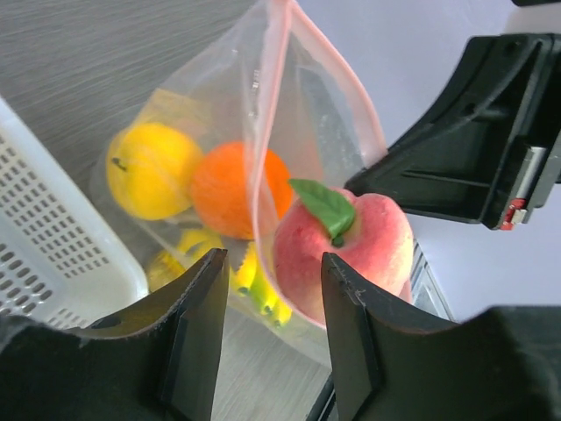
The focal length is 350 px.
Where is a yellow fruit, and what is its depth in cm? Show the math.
Position in the image: (152, 160)
Edges: (138, 218), (163, 124)
Span in the image = sqrt((163 - 138)^2 + (218 - 124)^2) = 97 px
Real span: about 7.5 cm
Depth = focal length * real span / span in the image = 350 * 7.5 / 97 = 27.1 cm
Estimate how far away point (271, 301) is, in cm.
27.8
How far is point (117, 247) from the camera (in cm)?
27.4
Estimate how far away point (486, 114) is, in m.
0.18
